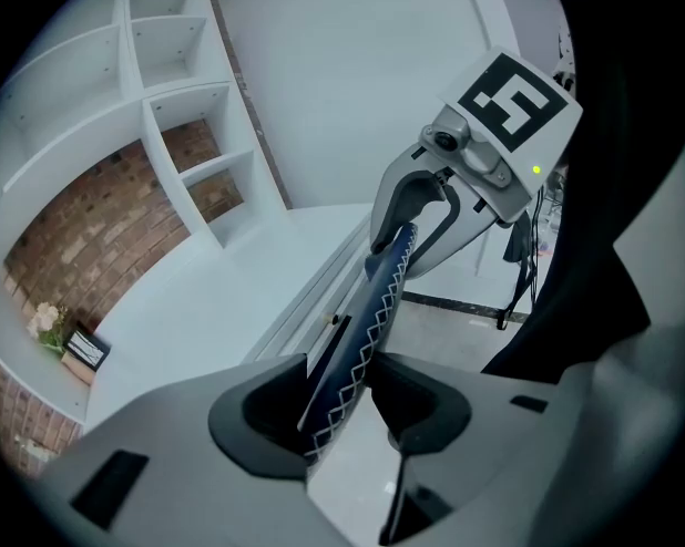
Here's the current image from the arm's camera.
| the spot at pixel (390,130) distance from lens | 0.511 m |
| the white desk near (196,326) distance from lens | 0.231 m |
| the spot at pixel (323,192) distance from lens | 0.854 m |
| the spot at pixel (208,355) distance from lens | 0.182 m |
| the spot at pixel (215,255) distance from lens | 0.433 m |
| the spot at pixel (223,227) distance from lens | 0.557 m |
